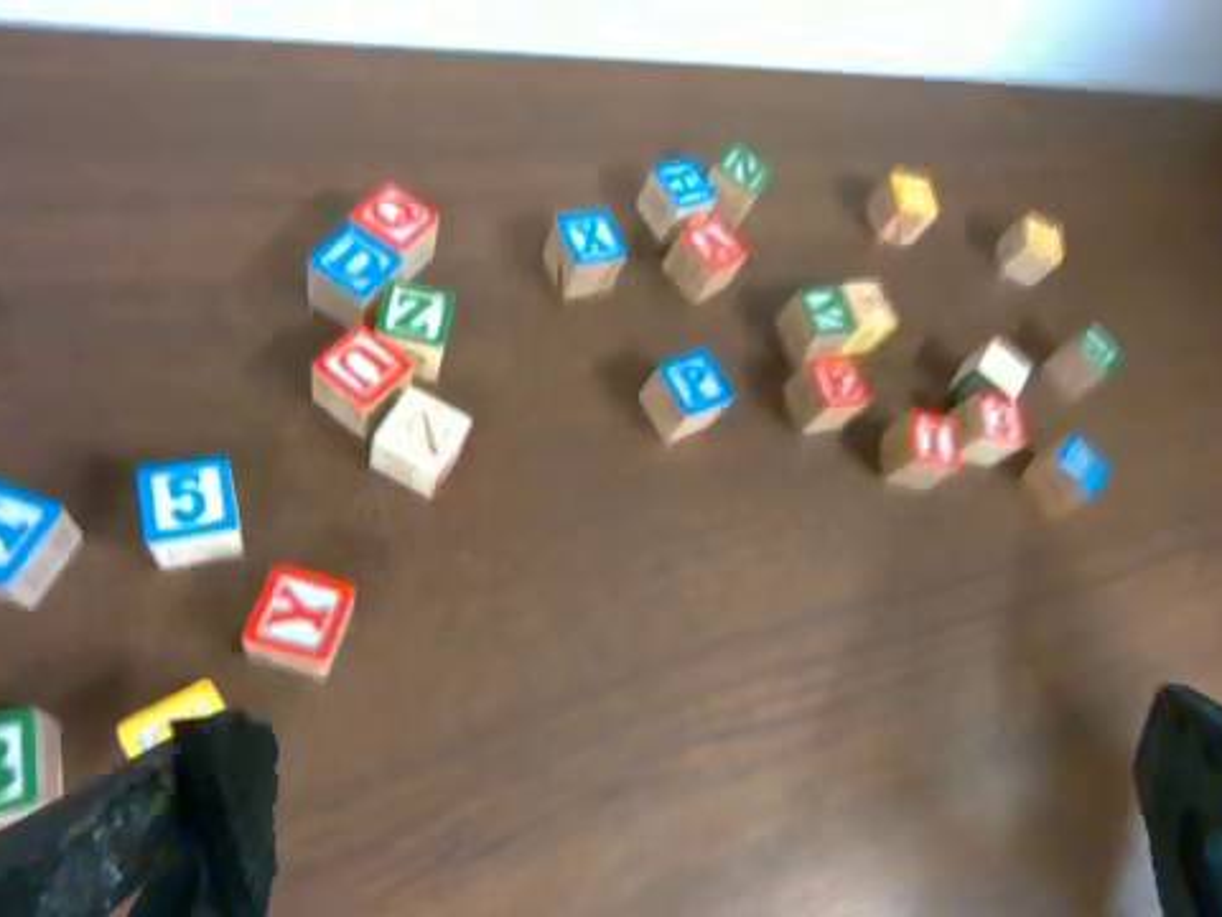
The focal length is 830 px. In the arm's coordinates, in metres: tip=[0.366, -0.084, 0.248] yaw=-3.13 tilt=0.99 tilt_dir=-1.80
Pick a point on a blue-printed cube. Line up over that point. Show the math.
Blue-printed cube: pixel (184, 487)
Going straight down, the gripper lands at: (436, 849)
Error right in the picture ≈ -0.112 m
Error up in the picture ≈ 0.116 m
Picture right, in the arm's axes = (cos(yaw), sin(yaw)) = (cos(-3.13), sin(-3.13)) = (-1.000, -0.012)
Picture up, in the arm's axes = (-sin(yaw), cos(yaw)) = (0.012, -1.000)
Move = error right × picture right + error up × picture up = -0.112 × (-1.000, -0.012) + 0.116 × (0.012, -1.000) = (0.113, -0.115) m
Goal = tip + move = (0.366, -0.084) + (0.113, -0.115) = (0.479, -0.199) m
Distance to move = √(0.113² + (-0.115)²) = 0.161 m
Lined up to begin with (within 0.02 m)? 0.161 ≥ 0.02, so no
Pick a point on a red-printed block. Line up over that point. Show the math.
Red-printed block: pixel (393, 215)
Going straight down, the gripper lands at: (436, 849)
Error right in the picture ≈ -0.063 m
Error up in the picture ≈ 0.266 m
Picture right, in the arm's axes = (cos(yaw), sin(yaw)) = (cos(-3.13), sin(-3.13)) = (-1.000, -0.012)
Picture up, in the arm's axes = (-sin(yaw), cos(yaw)) = (0.012, -1.000)
Move = error right × picture right + error up × picture up = -0.063 × (-1.000, -0.012) + 0.266 × (0.012, -1.000) = (0.066, -0.265) m
Goal = tip + move = (0.366, -0.084) + (0.066, -0.265) = (0.432, -0.349) m
Distance to move = √(0.066² + (-0.265)²) = 0.273 m
Lined up to begin with (within 0.02 m)? 0.273 ≥ 0.02, so no
